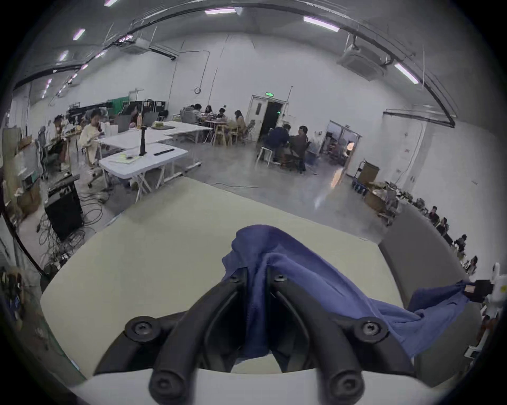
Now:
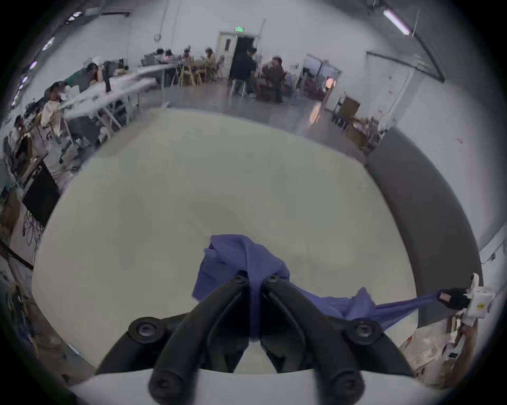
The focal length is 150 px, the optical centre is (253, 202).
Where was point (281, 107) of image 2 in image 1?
[303, 176]
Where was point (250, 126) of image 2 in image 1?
[269, 214]
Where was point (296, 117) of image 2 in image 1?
[317, 188]
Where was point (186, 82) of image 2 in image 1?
[218, 142]
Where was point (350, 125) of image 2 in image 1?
[369, 192]
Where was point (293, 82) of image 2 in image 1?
[316, 148]
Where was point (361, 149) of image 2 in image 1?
[380, 216]
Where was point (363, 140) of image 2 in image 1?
[381, 206]
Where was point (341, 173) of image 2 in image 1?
[352, 262]
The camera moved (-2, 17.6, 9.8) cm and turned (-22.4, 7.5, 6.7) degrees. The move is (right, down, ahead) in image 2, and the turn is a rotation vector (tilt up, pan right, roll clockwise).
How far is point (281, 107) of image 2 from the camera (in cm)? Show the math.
Same point in image 1: (303, 176)
Lens distortion: too large to triangulate
Estimated depth ≈ 340.1 cm
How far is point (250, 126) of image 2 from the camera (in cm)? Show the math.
Same point in image 1: (269, 214)
Lens distortion: too large to triangulate
Estimated depth ≈ 95.1 cm
